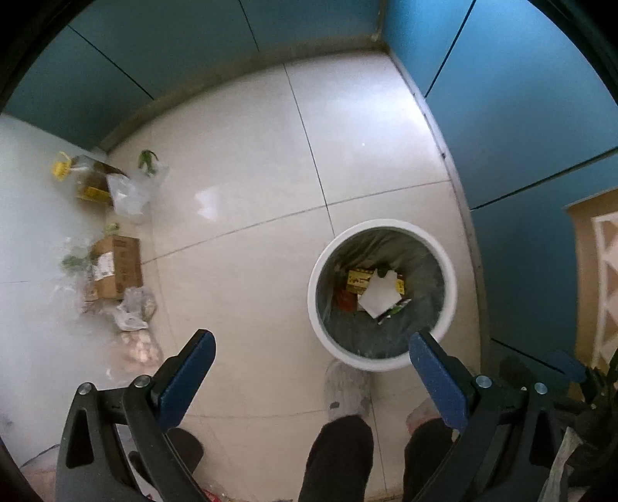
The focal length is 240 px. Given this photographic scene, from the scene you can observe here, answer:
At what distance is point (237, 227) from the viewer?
647 mm

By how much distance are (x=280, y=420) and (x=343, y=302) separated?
1.540 ft

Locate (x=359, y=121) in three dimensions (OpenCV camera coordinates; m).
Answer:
(0.151, -0.427, 0.615)

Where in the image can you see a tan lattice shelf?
[602, 270]

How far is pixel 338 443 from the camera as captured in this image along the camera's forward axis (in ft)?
1.324

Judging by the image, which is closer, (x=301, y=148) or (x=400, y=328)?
(x=400, y=328)

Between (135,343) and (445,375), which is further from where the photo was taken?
(135,343)

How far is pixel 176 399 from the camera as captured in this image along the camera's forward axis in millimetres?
67

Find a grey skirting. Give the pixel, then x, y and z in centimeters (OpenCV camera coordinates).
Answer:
(240, 73), at (-25.5, -68.7, 62.9)

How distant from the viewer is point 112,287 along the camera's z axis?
536 mm

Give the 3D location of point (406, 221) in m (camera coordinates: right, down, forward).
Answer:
(0.267, -0.111, 0.605)

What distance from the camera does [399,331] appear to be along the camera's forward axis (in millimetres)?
434

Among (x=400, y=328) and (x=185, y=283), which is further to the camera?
(x=185, y=283)

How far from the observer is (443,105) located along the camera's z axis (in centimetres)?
41.6

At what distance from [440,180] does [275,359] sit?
718 millimetres

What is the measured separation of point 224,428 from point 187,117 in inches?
45.29

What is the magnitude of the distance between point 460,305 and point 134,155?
1293 mm

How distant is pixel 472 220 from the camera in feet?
1.569

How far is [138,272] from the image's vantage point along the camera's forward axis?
0.662 meters

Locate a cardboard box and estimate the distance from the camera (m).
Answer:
[115, 268], 0.546 m

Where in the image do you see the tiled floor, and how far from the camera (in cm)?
(240, 154), 64.8 cm
